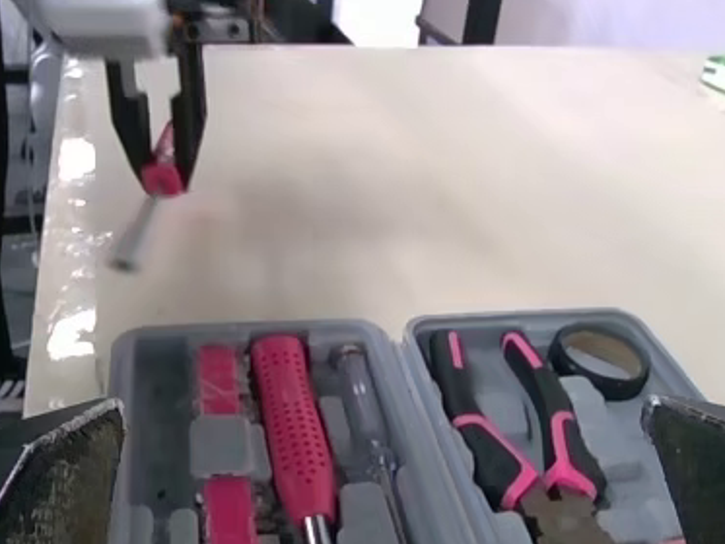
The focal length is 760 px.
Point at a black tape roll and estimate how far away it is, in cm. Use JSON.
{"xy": [582, 342], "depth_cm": 34.6}
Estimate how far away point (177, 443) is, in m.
0.292
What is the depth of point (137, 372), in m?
0.323
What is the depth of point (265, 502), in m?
0.271
